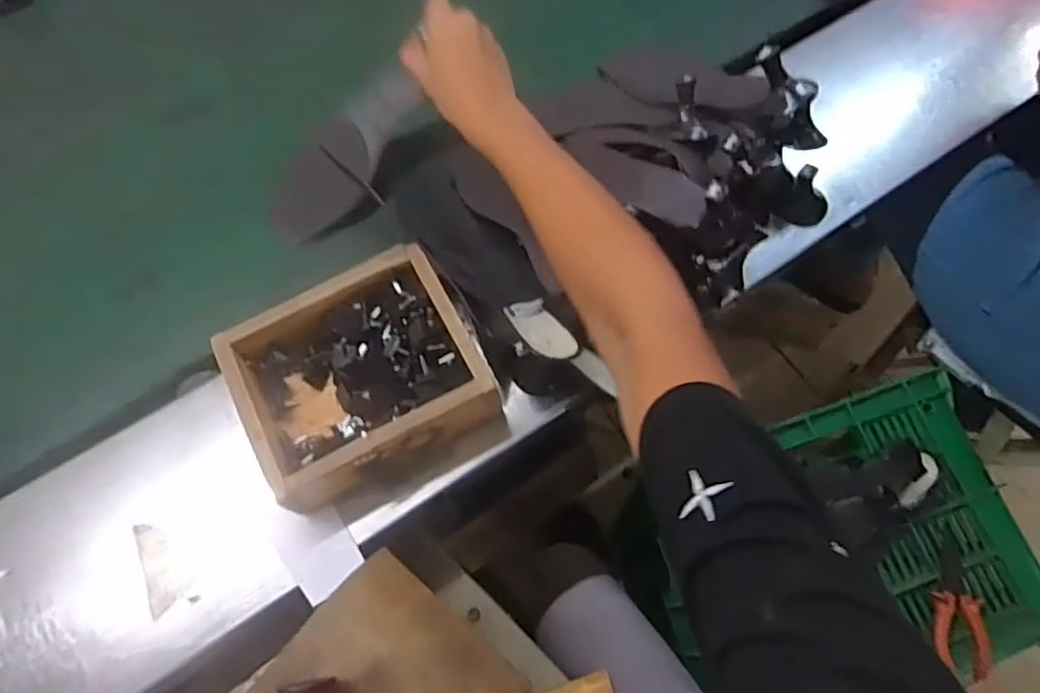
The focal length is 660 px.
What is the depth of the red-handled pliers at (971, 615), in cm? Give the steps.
Edges: (946, 544), (979, 682)
Real size across the line of sight ≈ 15.1 cm
Size in the image = √((979 - 946)² + (682 - 544)²) = 142 px
Distance from the camera = focal length · real size / size in the image = 660 · 15.1 / 142 = 70.2 cm
